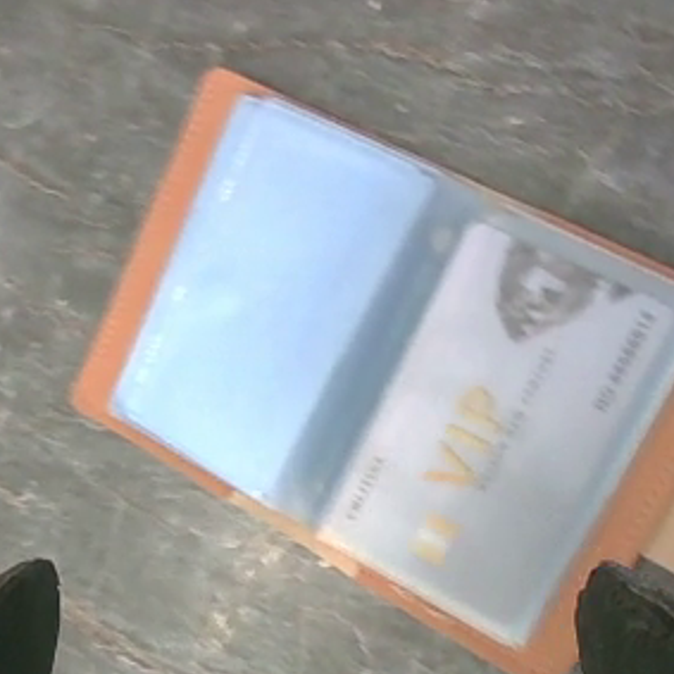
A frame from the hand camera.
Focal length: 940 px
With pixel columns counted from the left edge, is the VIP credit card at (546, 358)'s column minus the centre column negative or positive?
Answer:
Positive.
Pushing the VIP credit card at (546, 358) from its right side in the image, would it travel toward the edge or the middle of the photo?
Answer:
The middle.
